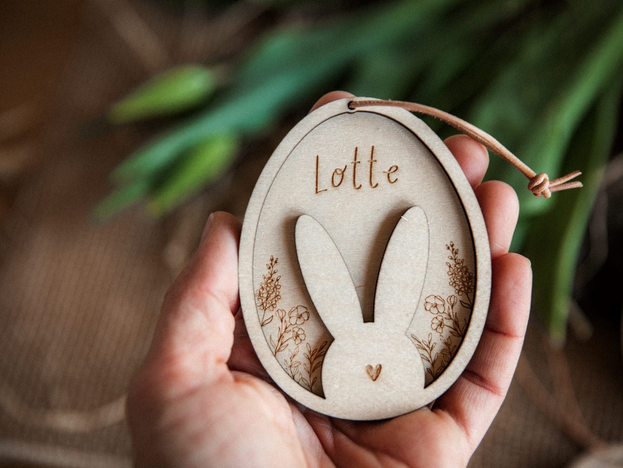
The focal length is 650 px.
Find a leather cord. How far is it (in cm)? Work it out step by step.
Pixel: (485, 140)
Opposite edges: (354, 99), (578, 186)
Apparent size = sqrt((578 - 354)^2 + (186 - 99)^2) = 240 px
Physical size ≈ 7.3 cm
Depth = focal length * physical size / apparent size = 650 * 7.3 / 240 = 19.8 cm
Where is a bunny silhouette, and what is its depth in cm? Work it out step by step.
Pixel: (379, 341)
Opposite edges: (377, 410), (401, 216)
Apparent size = sqrt((401 - 377)^2 + (410 - 216)^2) = 195 px
Physical size ≈ 6.0 cm
Depth = focal length * physical size / apparent size = 650 * 6.0 / 195 = 20.0 cm
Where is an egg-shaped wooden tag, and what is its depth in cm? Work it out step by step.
Pixel: (364, 262)
Opposite edges: (359, 108), (368, 417)
Apparent size = sqrt((368 - 359)^2 + (417 - 108)^2) = 309 px
Physical size ≈ 9.6 cm
Depth = focal length * physical size / apparent size = 650 * 9.6 / 309 = 20.2 cm
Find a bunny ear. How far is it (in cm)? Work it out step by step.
Pixel: (402, 271)
Opposite edges: (389, 330), (417, 206)
Apparent size = sqrt((417 - 389)^2 + (330 - 206)^2) = 127 px
Physical size ≈ 3.9 cm
Depth = focal length * physical size / apparent size = 650 * 3.9 / 127 = 20.0 cm
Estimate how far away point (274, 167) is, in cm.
20.3
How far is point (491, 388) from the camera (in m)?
0.200
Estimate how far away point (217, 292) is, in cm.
19.3
